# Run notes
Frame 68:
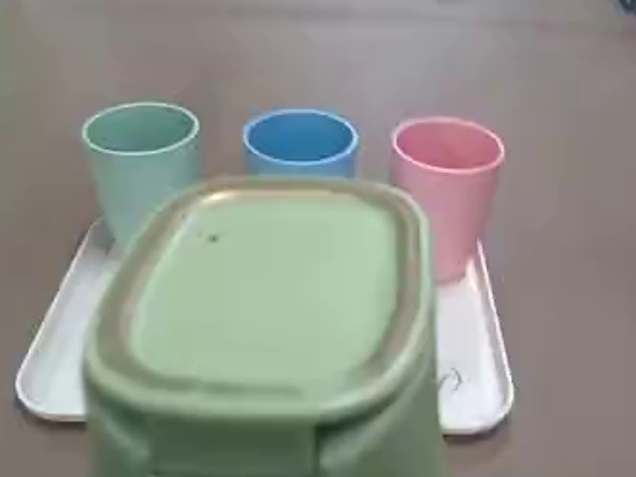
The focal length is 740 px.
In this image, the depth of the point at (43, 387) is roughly 46.1 centimetres.
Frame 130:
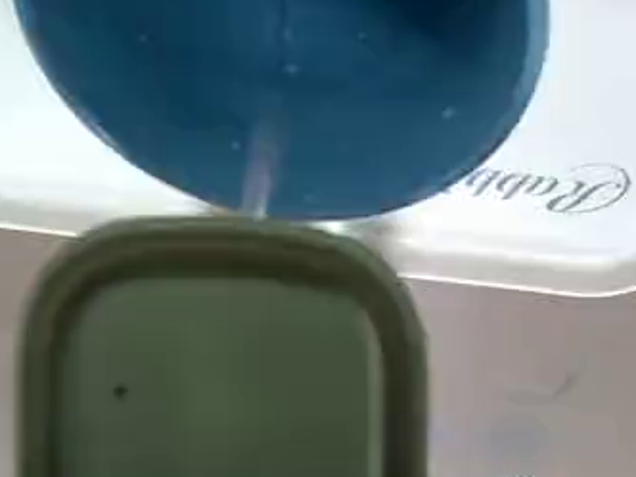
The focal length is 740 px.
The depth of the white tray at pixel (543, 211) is 28.2 centimetres.
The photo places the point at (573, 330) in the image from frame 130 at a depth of 34.1 centimetres.
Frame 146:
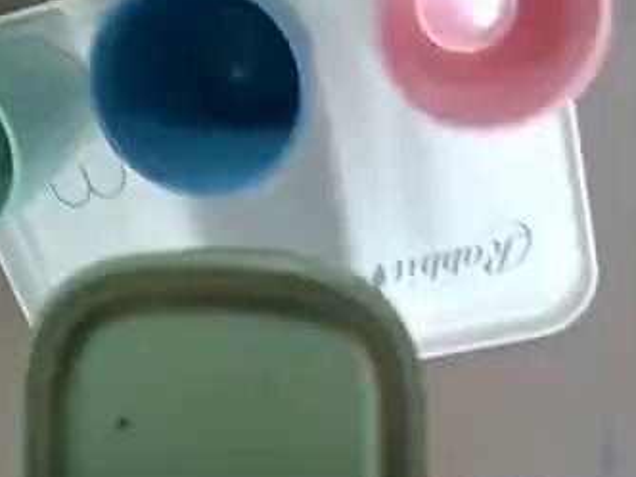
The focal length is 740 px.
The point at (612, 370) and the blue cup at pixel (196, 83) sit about 26.8 centimetres from each other.
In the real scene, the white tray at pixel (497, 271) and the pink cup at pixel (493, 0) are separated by 13.5 centimetres, point to point.
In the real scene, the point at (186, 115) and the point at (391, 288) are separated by 14.2 centimetres, point to point.
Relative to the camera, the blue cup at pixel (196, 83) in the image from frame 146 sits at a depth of 34.9 centimetres.
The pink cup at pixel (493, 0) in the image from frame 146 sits 33.6 centimetres from the camera.
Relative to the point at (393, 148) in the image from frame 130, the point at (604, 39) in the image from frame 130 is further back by 8.2 centimetres.
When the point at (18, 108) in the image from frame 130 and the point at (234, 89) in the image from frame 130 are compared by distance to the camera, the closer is the point at (234, 89) in the image from frame 130.
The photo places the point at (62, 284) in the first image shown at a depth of 53.2 centimetres.
